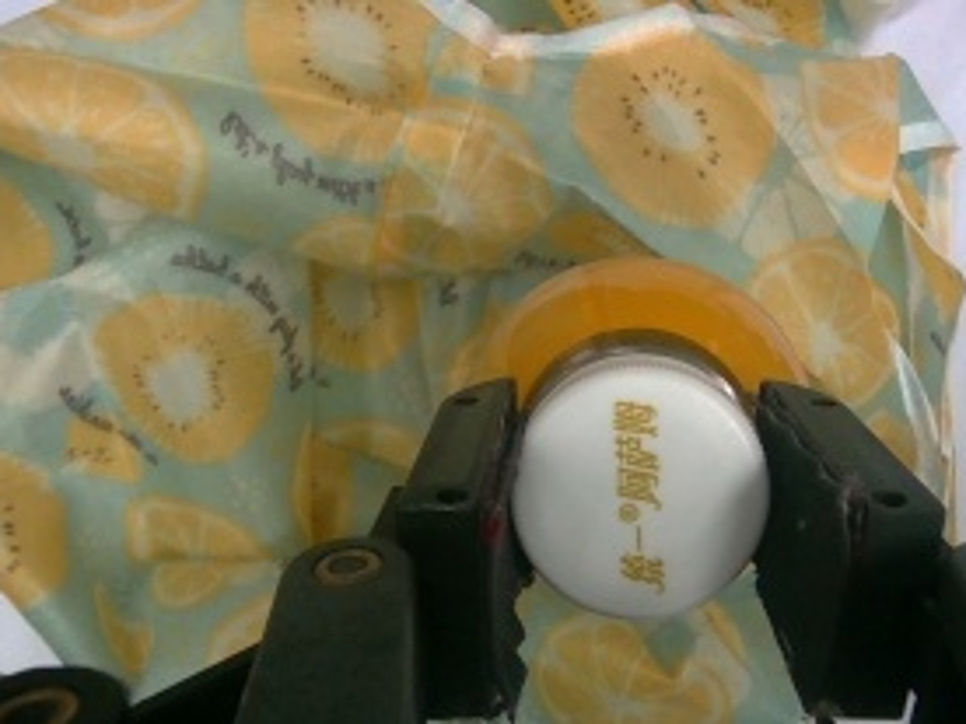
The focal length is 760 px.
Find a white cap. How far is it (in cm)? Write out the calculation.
Position in the image: (642, 480)
Edge pixels: (620, 612), (666, 357)
Size in pixels = √((666 − 620)² + (612 − 357)²) = 259 px
Physical size ≈ 3.3 cm
Depth = focal length × physical size / size in pixels = 760 × 3.3 / 259 = 9.7 cm
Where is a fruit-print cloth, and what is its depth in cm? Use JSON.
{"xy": [243, 201], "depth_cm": 17.7}
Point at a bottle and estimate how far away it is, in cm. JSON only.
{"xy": [635, 348], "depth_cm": 9.7}
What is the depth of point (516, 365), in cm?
12.6
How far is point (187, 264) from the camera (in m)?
0.19
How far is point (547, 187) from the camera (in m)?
0.17
